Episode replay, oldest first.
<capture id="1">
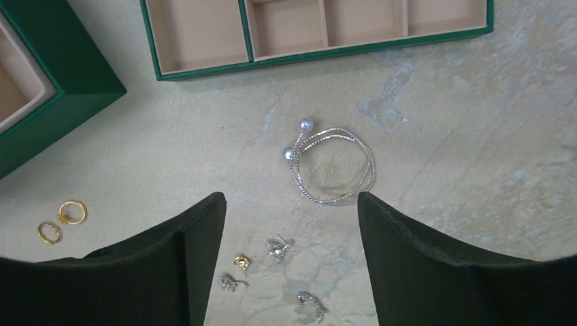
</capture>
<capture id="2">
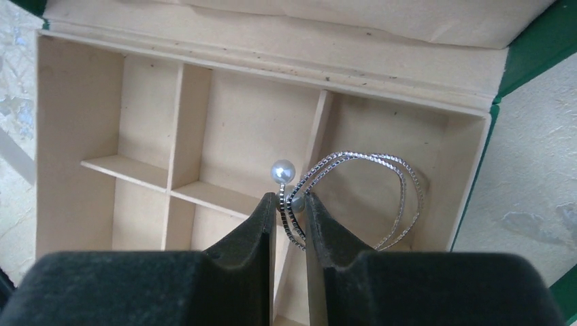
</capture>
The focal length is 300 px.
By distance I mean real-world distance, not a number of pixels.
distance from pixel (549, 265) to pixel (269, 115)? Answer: Best guess: 18.8 cm.
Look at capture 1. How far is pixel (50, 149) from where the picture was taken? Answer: It's 24.8 cm away.
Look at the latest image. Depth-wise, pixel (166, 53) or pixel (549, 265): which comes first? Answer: Looks like pixel (166, 53).
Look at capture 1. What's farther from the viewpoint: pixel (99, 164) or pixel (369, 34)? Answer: The farther one is pixel (99, 164).
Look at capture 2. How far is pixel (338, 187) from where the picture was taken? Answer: 18.5 cm.
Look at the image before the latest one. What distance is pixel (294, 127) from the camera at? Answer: Looks like 22.3 cm.
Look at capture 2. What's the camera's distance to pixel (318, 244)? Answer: The depth is 8.3 cm.
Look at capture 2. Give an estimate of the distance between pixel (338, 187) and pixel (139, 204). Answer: About 15.3 cm, straight-line.
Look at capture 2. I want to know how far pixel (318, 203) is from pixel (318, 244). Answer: They're about 4.3 cm apart.
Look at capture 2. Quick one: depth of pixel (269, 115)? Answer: 18.8 cm.
